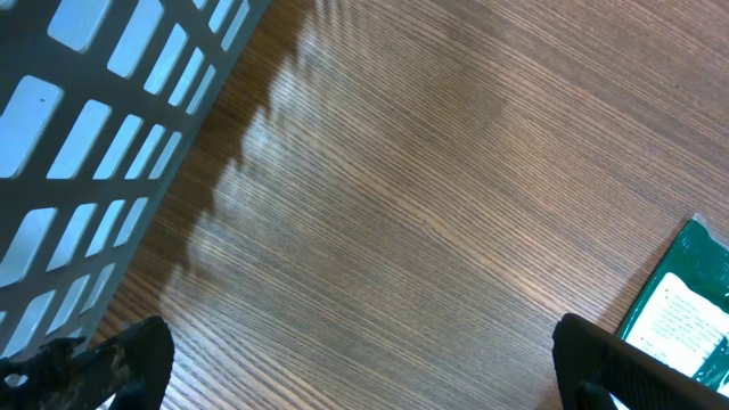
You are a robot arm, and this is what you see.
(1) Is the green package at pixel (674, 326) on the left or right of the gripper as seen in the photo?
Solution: right
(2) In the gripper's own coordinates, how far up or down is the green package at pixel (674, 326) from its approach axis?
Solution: 0.101 m down
